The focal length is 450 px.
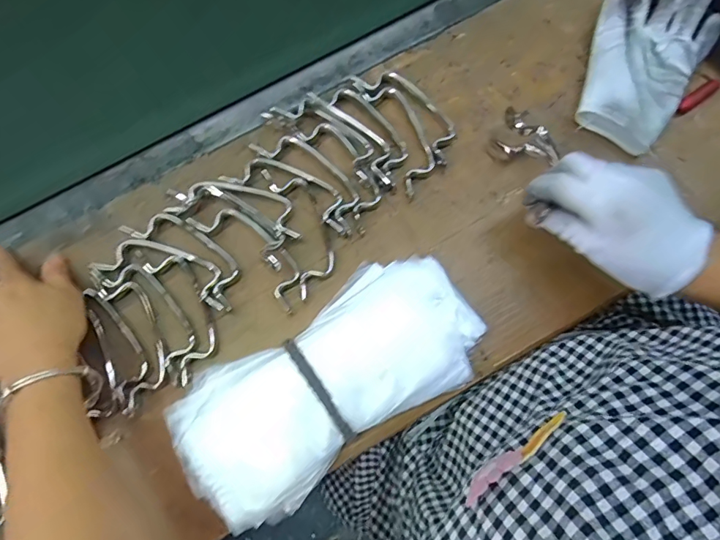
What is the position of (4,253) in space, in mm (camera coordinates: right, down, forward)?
(-326, -15, 414)

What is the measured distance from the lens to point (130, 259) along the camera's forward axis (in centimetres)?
41.2

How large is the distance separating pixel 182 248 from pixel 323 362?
0.552 feet

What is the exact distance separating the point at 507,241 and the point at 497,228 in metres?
0.014

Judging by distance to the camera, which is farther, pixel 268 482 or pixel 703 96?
pixel 703 96

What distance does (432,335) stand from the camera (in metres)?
0.387

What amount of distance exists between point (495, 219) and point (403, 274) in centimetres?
10.2

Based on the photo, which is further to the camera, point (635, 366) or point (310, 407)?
point (310, 407)

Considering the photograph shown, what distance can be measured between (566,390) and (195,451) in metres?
0.284

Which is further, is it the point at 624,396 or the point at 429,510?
the point at 429,510

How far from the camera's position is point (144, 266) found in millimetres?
407

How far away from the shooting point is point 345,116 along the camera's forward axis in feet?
1.424

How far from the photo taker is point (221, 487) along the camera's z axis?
1.144ft

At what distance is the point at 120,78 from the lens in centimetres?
48.2

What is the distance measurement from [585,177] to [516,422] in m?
0.185

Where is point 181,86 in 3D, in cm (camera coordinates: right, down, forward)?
(-19.6, -20.1, 49.5)

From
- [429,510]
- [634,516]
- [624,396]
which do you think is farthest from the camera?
[429,510]

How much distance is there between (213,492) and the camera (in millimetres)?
349

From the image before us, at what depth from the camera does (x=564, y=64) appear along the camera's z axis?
0.457 m

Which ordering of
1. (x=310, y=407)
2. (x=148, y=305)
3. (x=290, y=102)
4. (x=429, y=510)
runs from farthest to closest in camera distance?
(x=290, y=102) > (x=148, y=305) > (x=310, y=407) > (x=429, y=510)

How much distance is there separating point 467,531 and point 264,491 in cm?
18.0

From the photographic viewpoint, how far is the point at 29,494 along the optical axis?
269mm

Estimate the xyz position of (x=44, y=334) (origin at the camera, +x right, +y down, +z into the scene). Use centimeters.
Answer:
(-23.6, 4.8, 33.7)
